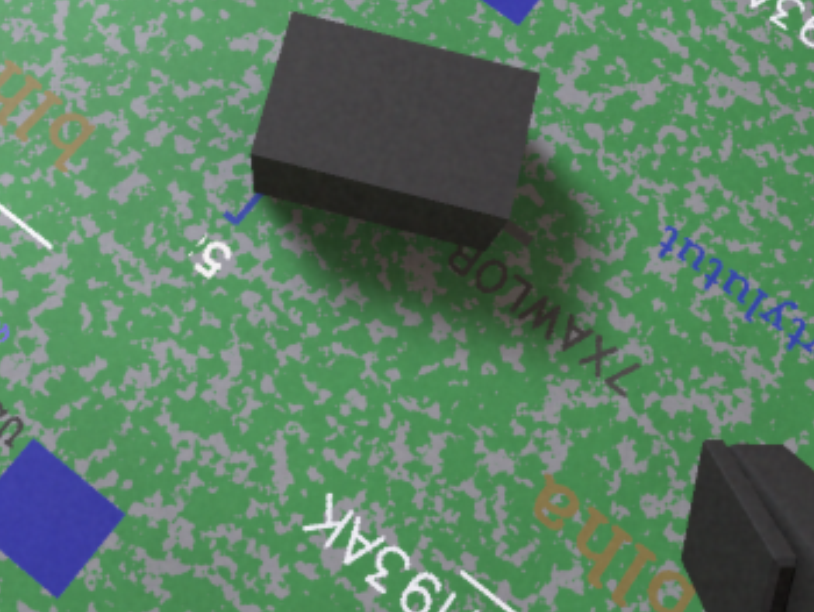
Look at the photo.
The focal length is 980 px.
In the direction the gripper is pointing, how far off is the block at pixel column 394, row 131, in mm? 170mm
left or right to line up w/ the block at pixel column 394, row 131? right
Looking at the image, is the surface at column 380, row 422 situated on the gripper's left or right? right
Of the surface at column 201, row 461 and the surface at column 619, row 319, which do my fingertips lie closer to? the surface at column 201, row 461
